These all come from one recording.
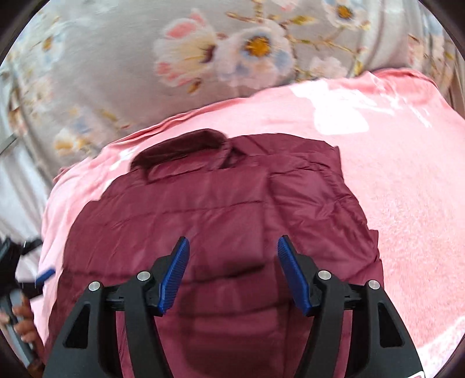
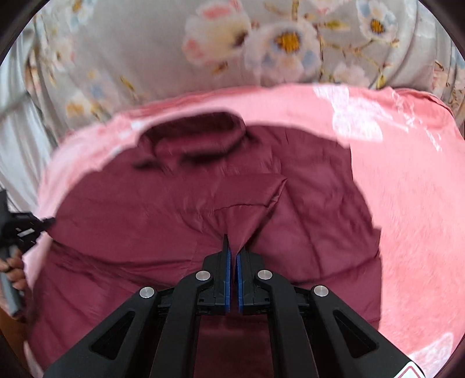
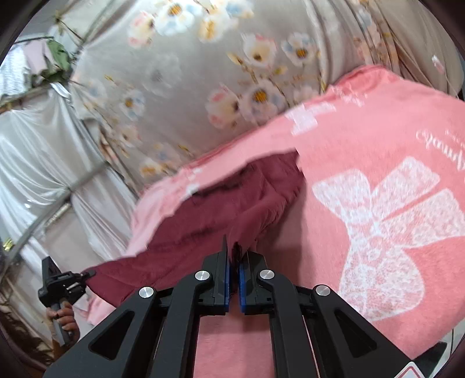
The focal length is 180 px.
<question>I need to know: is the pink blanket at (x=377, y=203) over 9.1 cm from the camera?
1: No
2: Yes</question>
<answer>2: Yes</answer>
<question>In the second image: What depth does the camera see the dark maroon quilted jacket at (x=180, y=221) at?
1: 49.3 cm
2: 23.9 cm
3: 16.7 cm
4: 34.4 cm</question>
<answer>3: 16.7 cm</answer>
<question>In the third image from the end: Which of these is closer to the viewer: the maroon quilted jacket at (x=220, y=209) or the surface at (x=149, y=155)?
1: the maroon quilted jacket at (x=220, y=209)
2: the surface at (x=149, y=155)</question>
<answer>1: the maroon quilted jacket at (x=220, y=209)</answer>
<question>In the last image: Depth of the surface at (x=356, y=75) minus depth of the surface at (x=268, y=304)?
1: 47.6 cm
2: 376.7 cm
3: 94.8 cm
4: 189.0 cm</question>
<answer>1: 47.6 cm</answer>
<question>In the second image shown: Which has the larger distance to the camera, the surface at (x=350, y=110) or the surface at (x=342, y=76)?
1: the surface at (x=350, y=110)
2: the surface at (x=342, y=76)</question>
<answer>2: the surface at (x=342, y=76)</answer>
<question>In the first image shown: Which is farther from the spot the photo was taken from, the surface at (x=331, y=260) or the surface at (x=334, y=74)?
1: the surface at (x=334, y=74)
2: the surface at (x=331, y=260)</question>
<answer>1: the surface at (x=334, y=74)</answer>
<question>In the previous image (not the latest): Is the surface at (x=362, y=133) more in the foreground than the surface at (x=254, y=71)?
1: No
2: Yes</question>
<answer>2: Yes</answer>
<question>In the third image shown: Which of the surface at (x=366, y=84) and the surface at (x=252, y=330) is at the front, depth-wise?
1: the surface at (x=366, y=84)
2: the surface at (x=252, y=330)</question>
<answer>2: the surface at (x=252, y=330)</answer>
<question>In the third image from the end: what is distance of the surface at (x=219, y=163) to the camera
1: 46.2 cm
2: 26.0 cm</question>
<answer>2: 26.0 cm</answer>
